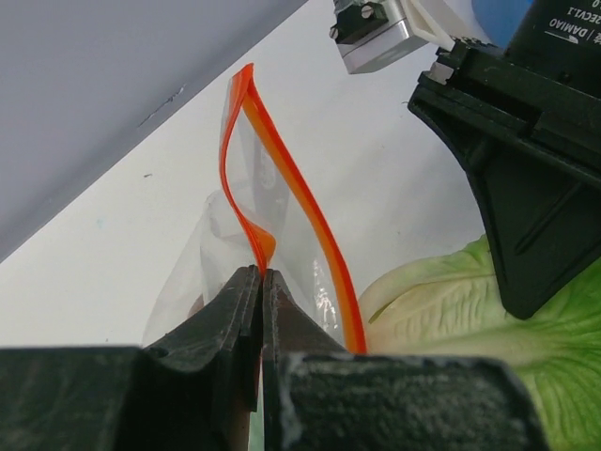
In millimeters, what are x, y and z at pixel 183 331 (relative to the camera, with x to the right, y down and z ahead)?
(-25, 23, 86)

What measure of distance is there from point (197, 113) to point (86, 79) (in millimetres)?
153

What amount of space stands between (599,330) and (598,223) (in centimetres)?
5.3

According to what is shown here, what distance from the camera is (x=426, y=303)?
21.2 centimetres

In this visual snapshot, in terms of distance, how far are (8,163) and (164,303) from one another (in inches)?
12.13

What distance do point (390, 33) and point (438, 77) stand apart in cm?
4.1

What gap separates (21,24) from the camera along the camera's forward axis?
0.453 meters

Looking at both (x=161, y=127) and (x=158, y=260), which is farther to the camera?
(x=161, y=127)

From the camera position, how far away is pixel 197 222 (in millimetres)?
454

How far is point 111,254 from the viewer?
459 mm

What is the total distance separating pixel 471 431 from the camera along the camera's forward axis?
0.031 meters

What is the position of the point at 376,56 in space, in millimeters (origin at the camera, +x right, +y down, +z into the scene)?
(38, -85, 208)

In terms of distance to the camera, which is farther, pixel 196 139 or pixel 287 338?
pixel 196 139

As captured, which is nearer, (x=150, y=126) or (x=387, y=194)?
(x=387, y=194)

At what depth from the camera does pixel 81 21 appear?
1.640 ft

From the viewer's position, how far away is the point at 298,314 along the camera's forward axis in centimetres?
9.9

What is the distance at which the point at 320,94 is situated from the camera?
545 millimetres

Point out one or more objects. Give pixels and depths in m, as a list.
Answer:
- black motor block (595, 38): 0.152 m
